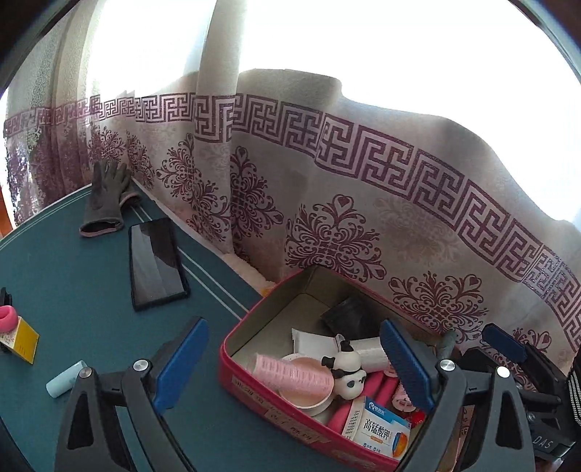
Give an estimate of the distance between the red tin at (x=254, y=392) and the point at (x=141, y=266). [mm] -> ~226 millimeters
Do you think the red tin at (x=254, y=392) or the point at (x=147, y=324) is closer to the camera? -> the red tin at (x=254, y=392)
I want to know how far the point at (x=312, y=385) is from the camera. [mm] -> ~158 millimeters
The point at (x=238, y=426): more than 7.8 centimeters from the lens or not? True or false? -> true
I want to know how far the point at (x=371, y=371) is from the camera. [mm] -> ~196 millimeters
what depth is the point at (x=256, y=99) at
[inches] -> ~8.3 inches
